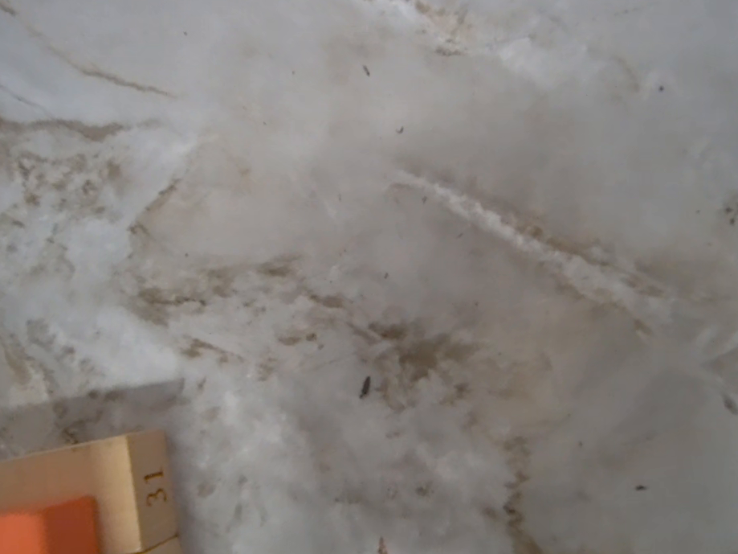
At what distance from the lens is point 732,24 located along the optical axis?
0.399 feet

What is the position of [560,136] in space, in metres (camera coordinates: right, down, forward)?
(0.045, -0.030, 0.126)

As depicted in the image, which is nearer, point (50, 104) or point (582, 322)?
point (582, 322)

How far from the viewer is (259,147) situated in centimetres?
14.3

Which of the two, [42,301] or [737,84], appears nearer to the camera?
[737,84]

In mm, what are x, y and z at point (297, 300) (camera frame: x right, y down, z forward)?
(-17, 6, 135)

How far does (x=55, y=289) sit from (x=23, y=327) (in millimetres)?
13

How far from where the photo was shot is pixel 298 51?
0.145 meters

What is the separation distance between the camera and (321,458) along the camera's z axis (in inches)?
5.00

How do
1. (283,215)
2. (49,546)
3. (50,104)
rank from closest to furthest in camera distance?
(49,546), (283,215), (50,104)

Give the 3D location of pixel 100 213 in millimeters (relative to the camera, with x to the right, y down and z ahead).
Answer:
(-70, -14, 151)

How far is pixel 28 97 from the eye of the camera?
0.161 meters

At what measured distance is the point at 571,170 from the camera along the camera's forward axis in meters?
0.124

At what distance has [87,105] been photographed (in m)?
0.157

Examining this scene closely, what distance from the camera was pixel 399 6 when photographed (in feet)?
0.461

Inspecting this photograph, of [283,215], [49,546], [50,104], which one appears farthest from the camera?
[50,104]

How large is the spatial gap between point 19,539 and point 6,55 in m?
0.123

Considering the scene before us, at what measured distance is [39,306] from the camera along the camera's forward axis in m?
0.151

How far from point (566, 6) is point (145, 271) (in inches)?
4.70

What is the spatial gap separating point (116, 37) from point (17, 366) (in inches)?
3.38

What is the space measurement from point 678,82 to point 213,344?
123 mm

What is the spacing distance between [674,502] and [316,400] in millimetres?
83
